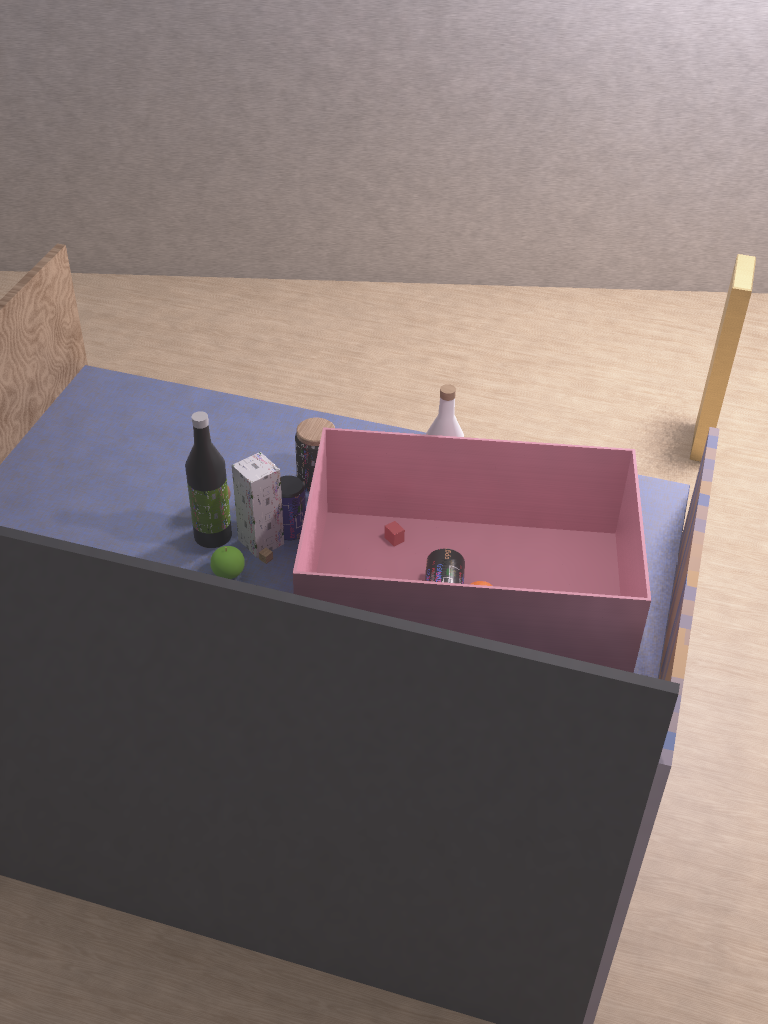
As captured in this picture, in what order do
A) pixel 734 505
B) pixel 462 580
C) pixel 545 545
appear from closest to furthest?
pixel 462 580 → pixel 545 545 → pixel 734 505

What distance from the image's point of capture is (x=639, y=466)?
12.722 feet

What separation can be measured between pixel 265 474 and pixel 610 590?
2.292 feet

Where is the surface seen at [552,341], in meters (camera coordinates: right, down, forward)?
(0.633, -0.640, 4.413)

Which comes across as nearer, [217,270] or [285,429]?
[285,429]

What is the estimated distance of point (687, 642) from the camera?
1975 mm

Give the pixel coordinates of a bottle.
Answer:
[207, 488]

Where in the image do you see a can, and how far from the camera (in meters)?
[293,506], 2.296 meters

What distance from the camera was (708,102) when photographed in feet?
13.703

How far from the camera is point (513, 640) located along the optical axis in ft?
6.710

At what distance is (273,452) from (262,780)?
748mm

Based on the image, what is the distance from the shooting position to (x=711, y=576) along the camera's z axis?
11.494 feet

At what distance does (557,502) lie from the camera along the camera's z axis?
2.345 meters

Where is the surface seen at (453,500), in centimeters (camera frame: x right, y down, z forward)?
(14.0, -2.3, 236.7)

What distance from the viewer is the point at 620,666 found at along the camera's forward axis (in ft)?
6.776

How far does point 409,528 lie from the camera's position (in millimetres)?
2388

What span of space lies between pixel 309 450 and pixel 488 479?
14.50 inches

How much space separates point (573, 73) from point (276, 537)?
100.54 inches
